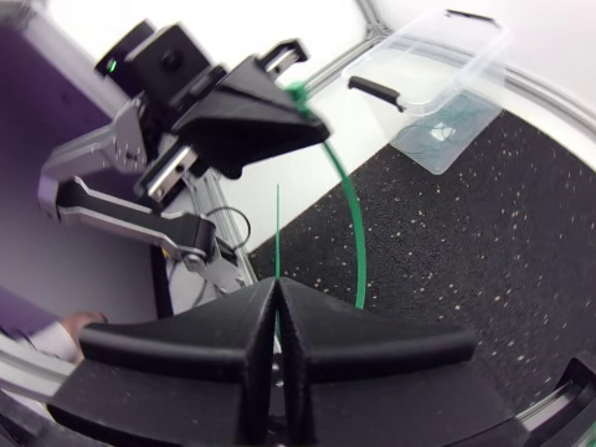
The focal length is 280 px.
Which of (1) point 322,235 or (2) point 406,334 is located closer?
(2) point 406,334

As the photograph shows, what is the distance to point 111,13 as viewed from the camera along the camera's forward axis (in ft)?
1.376

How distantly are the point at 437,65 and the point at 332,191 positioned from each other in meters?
0.362

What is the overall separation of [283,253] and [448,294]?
0.965ft

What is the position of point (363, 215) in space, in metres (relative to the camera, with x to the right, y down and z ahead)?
(0.111, -0.013, 0.473)

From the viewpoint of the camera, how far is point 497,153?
1.279 feet

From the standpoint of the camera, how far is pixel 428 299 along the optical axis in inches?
13.82

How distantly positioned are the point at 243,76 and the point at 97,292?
1543 millimetres

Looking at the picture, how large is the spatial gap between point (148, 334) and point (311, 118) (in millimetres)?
103

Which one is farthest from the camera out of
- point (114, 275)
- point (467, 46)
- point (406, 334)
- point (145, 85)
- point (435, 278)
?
point (114, 275)

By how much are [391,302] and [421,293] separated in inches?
1.75

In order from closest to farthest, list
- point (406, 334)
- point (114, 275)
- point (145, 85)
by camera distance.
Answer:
1. point (406, 334)
2. point (145, 85)
3. point (114, 275)

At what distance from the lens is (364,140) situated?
573 millimetres

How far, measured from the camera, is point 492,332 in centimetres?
28.3

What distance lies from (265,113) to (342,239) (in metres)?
0.366

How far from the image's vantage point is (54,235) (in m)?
1.064

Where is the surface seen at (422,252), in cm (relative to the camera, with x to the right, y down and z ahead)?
(18.5, 4.5, 38.9)

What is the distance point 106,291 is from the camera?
4.145 ft

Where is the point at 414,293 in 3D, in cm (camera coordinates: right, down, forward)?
(16.4, 10.0, 36.6)

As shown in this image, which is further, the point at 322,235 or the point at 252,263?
the point at 252,263

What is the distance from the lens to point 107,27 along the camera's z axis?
0.439m

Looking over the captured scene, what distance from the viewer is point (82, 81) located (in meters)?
0.459

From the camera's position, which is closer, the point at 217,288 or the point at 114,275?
the point at 217,288
